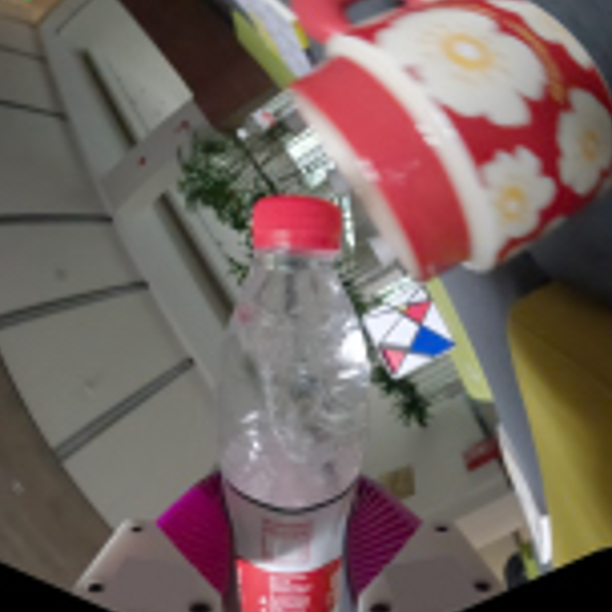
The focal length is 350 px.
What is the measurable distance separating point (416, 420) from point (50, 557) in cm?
652.3

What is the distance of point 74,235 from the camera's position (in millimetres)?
3444

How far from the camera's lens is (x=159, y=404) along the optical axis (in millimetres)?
3441

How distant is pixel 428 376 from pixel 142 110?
9182mm

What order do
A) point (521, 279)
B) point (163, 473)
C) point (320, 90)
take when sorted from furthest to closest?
point (163, 473) > point (521, 279) > point (320, 90)

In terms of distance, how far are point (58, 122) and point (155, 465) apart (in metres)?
5.208

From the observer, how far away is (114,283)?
3780 millimetres

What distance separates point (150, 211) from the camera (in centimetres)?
540.0

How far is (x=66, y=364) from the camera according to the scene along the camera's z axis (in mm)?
2573

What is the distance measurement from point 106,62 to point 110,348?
8288 millimetres

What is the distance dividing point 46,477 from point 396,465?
570.2 centimetres

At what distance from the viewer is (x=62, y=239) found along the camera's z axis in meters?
3.232

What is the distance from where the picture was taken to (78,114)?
4466mm

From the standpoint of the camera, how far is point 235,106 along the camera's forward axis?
390.1cm

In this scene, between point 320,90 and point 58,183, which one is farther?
point 58,183

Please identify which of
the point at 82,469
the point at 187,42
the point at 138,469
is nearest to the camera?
the point at 82,469

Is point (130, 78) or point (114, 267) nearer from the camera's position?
point (114, 267)

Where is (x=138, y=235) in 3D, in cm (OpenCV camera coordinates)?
(-243.0, -107.8, 470.2)

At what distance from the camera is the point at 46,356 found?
240.1 centimetres

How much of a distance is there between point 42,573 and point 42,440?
106.1 centimetres

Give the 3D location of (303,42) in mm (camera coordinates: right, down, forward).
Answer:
(4, -371, 387)

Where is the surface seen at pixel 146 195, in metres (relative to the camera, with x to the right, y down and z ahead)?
(-2.208, -1.605, 4.443)

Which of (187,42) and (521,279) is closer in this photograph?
(521,279)
